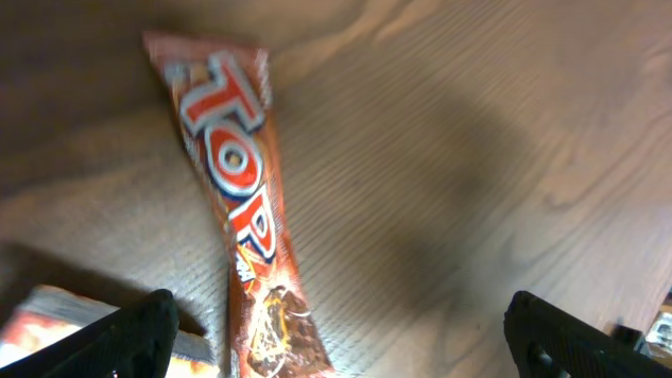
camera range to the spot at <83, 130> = 5.4 in
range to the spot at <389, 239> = 8.4 in
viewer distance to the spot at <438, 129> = 9.1 in
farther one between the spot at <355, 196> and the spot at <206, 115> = the spot at <355, 196>
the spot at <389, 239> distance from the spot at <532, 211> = 6.0 in
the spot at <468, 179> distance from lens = 9.7 in
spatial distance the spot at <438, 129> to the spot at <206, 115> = 6.0 in
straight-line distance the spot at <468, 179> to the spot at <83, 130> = 8.9 in
